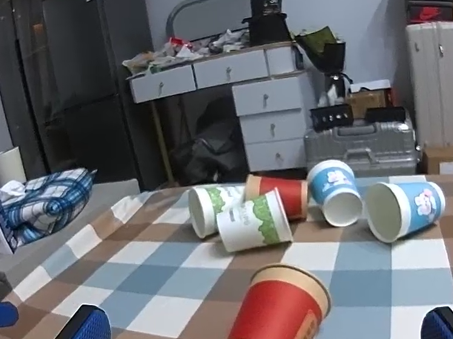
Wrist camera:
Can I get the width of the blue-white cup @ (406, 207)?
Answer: 2.3 inches
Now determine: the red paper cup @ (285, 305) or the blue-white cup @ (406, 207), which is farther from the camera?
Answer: the blue-white cup
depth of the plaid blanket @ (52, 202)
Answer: 18.9 inches
